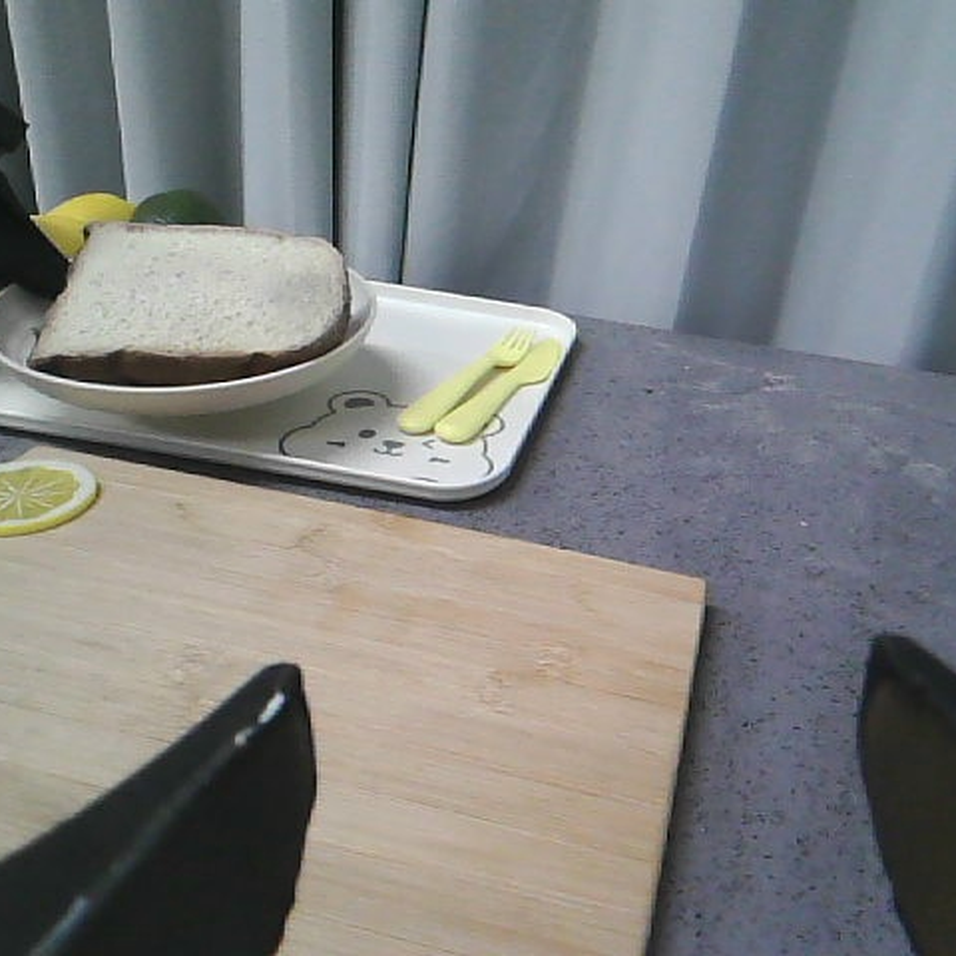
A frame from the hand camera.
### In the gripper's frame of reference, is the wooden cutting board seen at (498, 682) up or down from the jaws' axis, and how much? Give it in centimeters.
13 cm down

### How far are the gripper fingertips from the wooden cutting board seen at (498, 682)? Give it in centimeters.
25 cm

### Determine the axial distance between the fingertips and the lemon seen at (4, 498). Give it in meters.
0.29 m

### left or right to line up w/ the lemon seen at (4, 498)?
Left

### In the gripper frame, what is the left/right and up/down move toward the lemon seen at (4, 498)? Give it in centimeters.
25 cm left, 9 cm down

